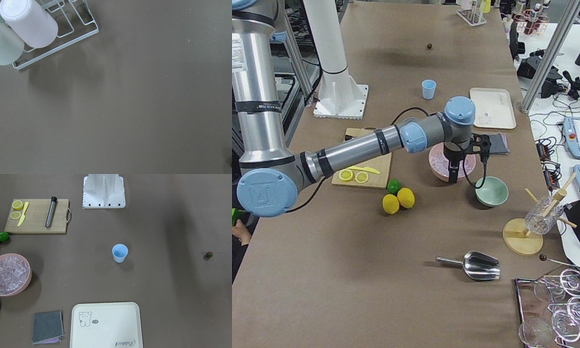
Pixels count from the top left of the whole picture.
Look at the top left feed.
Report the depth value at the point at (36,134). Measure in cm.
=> 39.1 centimeters
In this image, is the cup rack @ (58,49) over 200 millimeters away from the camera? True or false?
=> True
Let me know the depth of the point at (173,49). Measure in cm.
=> 41.6 centimeters
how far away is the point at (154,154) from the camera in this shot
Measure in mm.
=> 369 millimeters
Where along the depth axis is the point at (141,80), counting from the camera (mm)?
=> 404 millimeters
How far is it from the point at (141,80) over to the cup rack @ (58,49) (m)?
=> 0.225 meters
